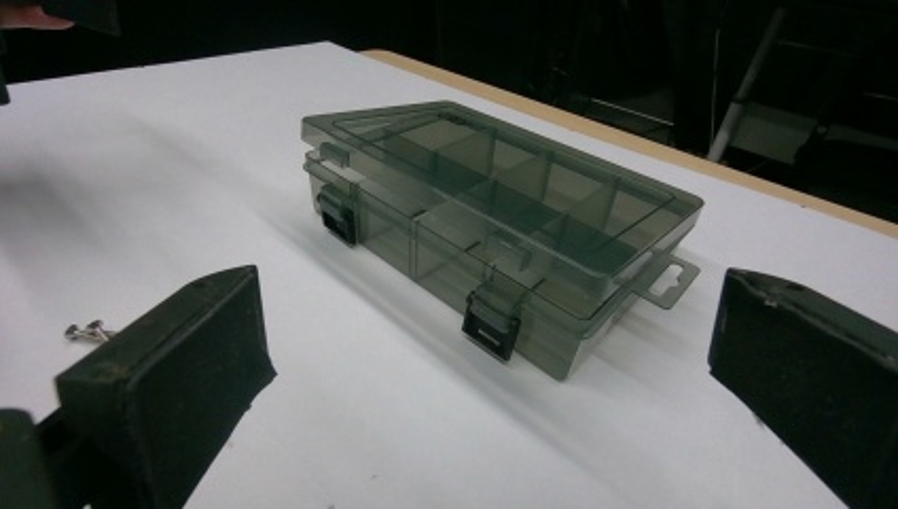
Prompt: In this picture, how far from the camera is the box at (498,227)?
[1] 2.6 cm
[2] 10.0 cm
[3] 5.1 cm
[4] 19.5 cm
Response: [4] 19.5 cm

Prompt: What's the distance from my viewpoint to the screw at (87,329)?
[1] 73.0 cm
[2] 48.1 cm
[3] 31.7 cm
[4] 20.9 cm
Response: [4] 20.9 cm

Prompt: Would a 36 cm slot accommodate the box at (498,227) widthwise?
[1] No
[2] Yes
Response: [2] Yes

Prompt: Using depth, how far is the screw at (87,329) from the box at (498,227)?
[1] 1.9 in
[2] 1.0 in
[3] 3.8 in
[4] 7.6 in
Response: [4] 7.6 in

